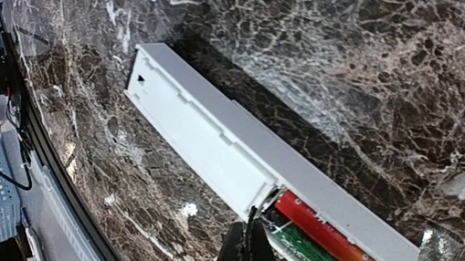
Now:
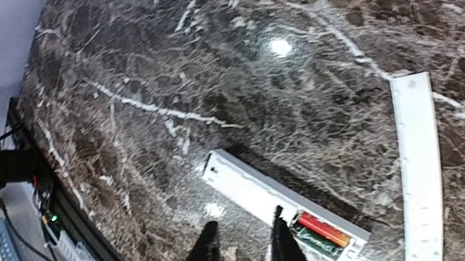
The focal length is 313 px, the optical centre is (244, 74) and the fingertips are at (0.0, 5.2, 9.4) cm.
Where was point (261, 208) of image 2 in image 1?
[213, 167]
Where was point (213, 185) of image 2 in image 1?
[139, 106]
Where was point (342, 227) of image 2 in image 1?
[363, 242]
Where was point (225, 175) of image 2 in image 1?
[155, 91]
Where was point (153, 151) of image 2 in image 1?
[94, 50]
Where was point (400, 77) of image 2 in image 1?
out of view
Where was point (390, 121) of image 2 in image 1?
out of view
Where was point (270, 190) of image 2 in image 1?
[225, 132]
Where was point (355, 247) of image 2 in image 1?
out of view
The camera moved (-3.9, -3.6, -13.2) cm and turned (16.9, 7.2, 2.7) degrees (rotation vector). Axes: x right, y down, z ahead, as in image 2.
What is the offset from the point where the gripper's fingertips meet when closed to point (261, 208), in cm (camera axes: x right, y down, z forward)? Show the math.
Match in image 1: (213, 167)
Lens distortion: small
Without the rotation = (213, 167) rotated by (-16.9, -7.2, -2.7) degrees = (172, 287)
Parallax in x = 172 - 261 = -89 px
Pixels from centre = 172 - 244 = -72 px
Depth = (focal length * move right - pixels from centre * move ahead) / parallax = (313 * (-3.9) - (-72) * (-13.2)) / (-89) = (-1220.7 - 950.4) / (-89) = -2171.1 / (-89) = 24.4 cm
Right of the camera ≈ 1.4 cm
Down from the camera ≈ 11.1 cm
From the fingertips = (right, down, depth) - fingertips = (1.4, 11.1, 24.4) - (0.0, 5.2, 9.4) = (1.4, 5.9, 15.0) cm
Between the fingers? no
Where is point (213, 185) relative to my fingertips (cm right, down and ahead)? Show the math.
Match in image 1: (139, 106)
Lens distortion: small
Without the rotation = (139, 106) rotated by (-16.9, -7.2, -2.7) degrees = (86, 217)
Parallax in x = 86 - 213 = -127 px
Pixels from centre = 86 - 244 = -158 px
Depth = (focal length * move right - pixels from centre * move ahead) / parallax = (313 * (-3.9) - (-158) * (-13.2)) / (-127) = (-1220.7 - 2085.6) / (-127) = -3306.3 / (-127) = 26.0 cm
Right of the camera ≈ -2.7 cm
Down from the camera ≈ 9.7 cm
From the fingertips = (right, down, depth) - fingertips = (-2.7, 9.7, 26.0) - (0.0, 5.2, 9.4) = (-2.7, 4.5, 16.6) cm
Between the fingers? no
